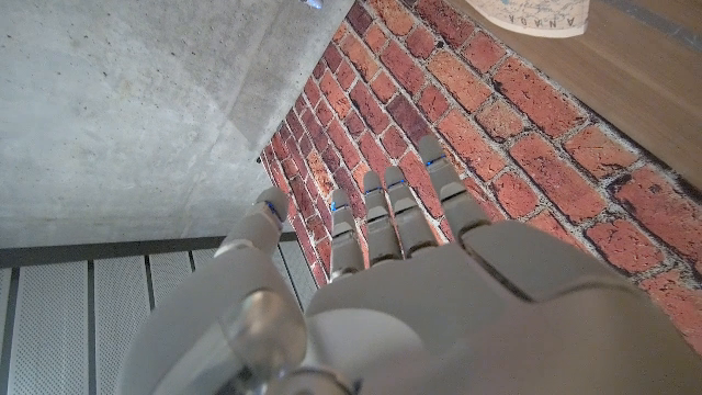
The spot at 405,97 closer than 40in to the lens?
Yes
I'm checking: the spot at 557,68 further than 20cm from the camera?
Yes
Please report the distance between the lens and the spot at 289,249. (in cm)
183.1cm
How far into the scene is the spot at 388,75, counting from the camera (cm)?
72.2cm
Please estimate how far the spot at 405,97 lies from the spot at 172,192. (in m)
1.106m
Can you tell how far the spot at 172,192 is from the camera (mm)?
1146mm
